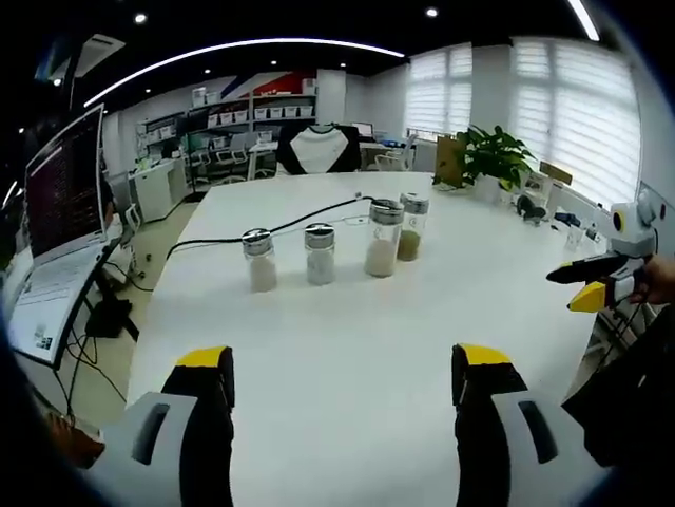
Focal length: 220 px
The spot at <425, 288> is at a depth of 13.8 in.
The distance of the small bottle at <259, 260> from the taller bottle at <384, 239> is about 7.4 in.
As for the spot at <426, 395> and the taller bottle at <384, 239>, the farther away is the taller bottle at <384, 239>.
